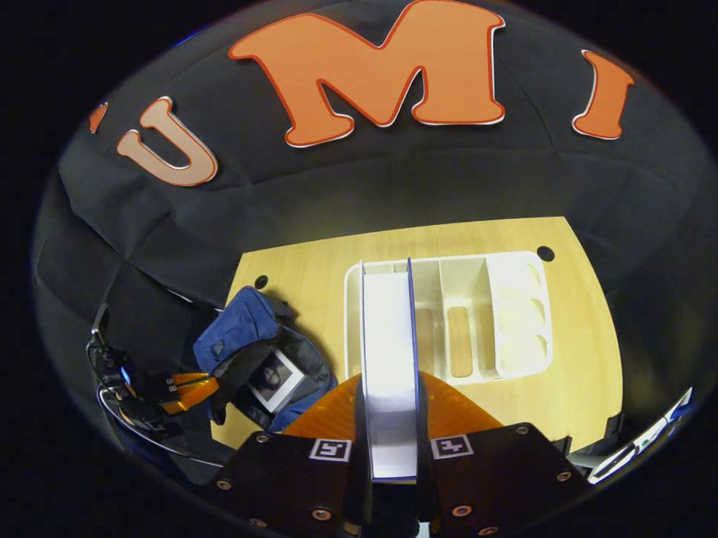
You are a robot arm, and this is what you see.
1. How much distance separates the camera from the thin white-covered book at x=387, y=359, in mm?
129 millimeters
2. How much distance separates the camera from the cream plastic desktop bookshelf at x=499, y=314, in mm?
337 millimeters
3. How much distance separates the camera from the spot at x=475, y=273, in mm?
415 millimeters
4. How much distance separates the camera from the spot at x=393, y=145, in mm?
365 millimeters
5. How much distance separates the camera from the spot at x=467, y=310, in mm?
507 millimeters
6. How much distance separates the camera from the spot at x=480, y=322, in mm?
477 millimeters
